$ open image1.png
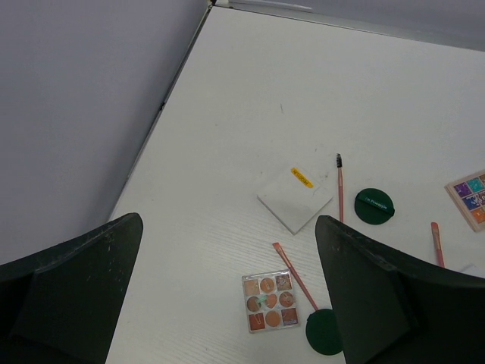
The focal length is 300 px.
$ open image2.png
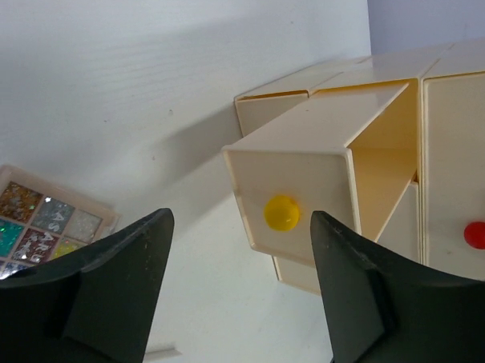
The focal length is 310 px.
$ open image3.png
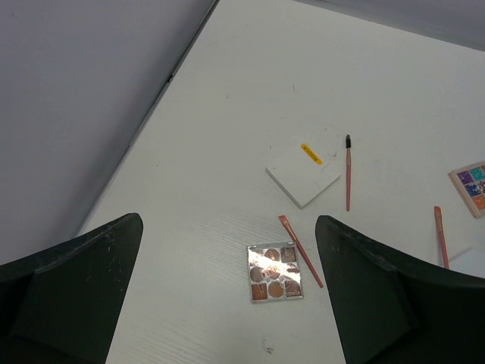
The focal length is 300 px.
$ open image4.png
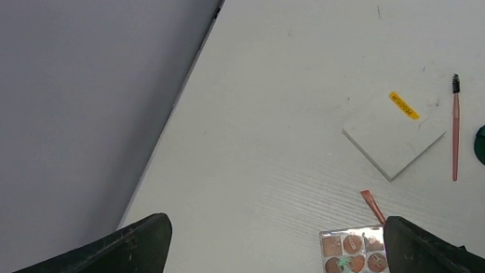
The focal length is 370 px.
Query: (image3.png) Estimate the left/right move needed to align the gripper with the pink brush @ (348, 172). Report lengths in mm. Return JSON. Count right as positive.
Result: {"right_mm": 160}
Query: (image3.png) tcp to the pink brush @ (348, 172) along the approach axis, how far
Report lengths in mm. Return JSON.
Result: {"answer_mm": 202}
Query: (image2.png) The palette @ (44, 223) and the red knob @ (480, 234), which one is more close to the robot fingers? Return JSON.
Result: {"answer": "palette"}
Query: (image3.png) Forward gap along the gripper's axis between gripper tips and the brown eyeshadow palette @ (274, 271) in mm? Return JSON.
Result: {"answer_mm": 71}
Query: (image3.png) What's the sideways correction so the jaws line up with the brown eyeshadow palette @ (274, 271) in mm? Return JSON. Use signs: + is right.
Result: {"right_mm": 49}
